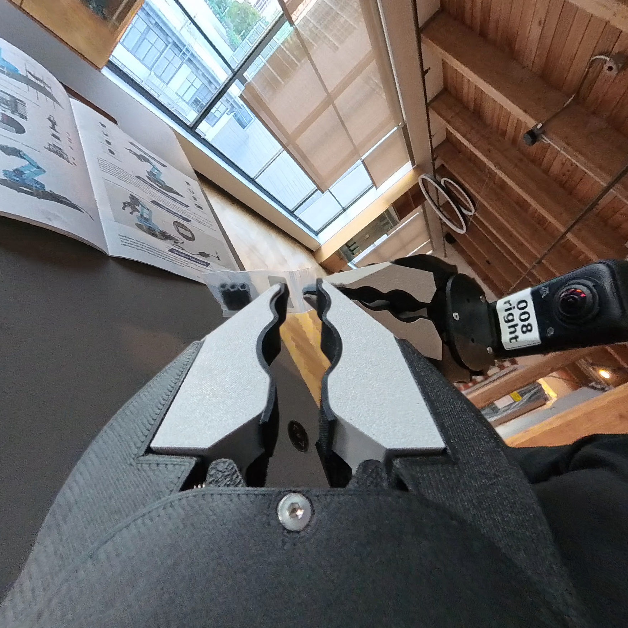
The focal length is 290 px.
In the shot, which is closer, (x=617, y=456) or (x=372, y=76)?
(x=617, y=456)

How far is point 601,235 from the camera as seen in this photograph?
11.852ft

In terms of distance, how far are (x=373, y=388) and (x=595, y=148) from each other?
399.7 cm

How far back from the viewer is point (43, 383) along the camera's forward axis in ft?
0.530

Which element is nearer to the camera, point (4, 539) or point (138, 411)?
point (138, 411)

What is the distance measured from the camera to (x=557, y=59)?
2700 millimetres

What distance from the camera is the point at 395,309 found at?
0.207 meters

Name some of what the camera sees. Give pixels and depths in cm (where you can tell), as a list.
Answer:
- small clear plastic bag (233, 294)
- dark table (33, 339): 17.0 cm

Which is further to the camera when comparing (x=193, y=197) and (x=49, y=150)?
(x=193, y=197)

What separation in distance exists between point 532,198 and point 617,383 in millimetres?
3376

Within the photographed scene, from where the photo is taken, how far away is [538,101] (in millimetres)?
2958

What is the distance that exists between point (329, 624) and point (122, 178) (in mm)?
439

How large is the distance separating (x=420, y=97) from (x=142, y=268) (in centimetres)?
550.8

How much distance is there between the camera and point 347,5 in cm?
303.5

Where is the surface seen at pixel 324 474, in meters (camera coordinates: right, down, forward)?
(0.011, 0.178, 0.322)

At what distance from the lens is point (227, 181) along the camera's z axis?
3.937m

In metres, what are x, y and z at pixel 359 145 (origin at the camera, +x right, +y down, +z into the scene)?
(0.743, -2.757, 4.757)

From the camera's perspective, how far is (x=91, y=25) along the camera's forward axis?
194.4 cm
